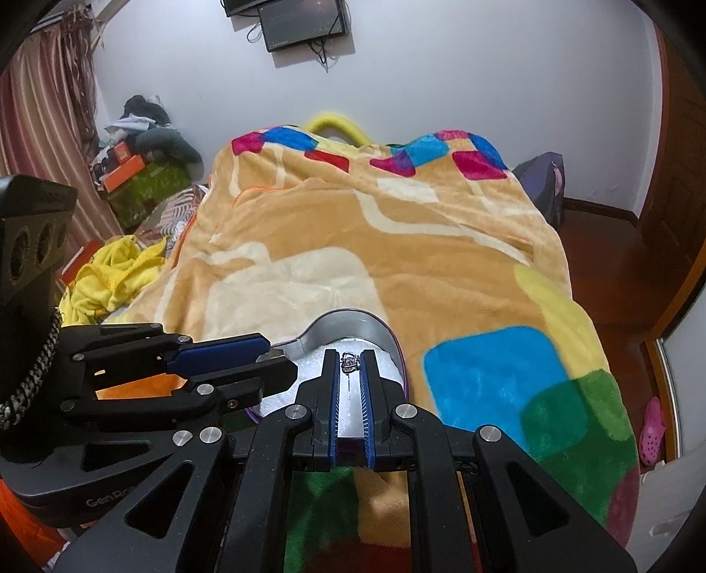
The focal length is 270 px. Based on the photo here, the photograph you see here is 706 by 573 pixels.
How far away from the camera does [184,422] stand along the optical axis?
76 mm

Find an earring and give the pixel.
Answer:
(350, 362)

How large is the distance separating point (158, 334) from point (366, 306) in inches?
6.24

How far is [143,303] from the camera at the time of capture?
0.283m

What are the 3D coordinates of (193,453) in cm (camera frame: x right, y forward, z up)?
(-4.1, 5.6, -4.4)

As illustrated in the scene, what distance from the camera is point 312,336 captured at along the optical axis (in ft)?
0.598

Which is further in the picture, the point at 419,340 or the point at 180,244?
the point at 180,244

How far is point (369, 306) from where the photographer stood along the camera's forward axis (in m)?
0.226

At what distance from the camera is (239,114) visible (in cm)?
124.1

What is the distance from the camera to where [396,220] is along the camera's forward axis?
0.961 feet

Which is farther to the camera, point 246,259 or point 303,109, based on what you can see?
point 303,109

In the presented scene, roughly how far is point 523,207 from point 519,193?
5.2cm

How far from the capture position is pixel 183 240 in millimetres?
552

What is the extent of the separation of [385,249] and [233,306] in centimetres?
16.1

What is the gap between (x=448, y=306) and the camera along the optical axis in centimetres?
20.6

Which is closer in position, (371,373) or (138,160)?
(371,373)

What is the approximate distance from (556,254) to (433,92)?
1121mm

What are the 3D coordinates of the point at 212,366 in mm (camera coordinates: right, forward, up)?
(-70, 129, -40)
